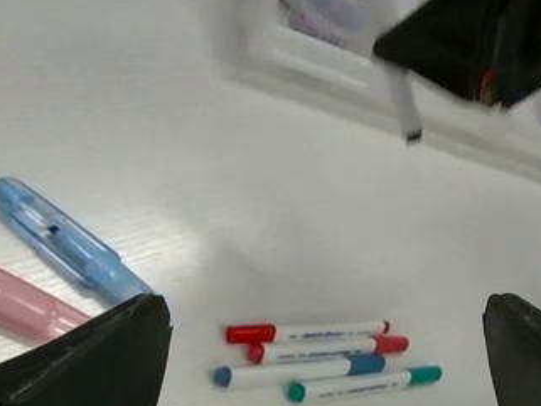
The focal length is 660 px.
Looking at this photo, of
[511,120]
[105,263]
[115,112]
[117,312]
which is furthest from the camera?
[511,120]

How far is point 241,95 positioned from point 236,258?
142 millimetres

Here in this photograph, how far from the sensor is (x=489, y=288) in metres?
0.536

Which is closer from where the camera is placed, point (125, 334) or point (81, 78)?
point (125, 334)

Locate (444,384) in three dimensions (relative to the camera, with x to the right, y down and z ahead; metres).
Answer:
(0.128, 0.134, 0.468)

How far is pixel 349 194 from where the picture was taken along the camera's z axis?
1.709 feet

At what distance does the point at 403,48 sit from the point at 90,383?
31.1 centimetres

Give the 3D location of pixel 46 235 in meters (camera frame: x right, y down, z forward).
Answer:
(-0.128, 0.019, 0.396)

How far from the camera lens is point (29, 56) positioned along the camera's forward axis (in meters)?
0.459

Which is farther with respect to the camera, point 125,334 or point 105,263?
point 105,263

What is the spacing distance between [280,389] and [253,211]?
0.128 metres

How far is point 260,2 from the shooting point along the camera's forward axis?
517mm

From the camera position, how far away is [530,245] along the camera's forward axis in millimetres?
586

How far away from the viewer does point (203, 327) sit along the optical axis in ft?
1.359

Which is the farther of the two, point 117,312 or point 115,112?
point 115,112

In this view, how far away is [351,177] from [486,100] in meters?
0.204

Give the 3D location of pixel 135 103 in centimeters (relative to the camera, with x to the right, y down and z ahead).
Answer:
(-9.2, -6.9, 47.7)

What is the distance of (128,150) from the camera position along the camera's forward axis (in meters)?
0.455

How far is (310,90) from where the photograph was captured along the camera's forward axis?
0.556 meters

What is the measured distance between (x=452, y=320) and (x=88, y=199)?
0.282m

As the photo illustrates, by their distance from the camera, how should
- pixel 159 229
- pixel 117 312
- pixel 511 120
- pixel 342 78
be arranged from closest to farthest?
1. pixel 117 312
2. pixel 159 229
3. pixel 342 78
4. pixel 511 120

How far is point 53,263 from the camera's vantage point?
39.5cm

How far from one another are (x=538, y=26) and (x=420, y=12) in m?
0.078
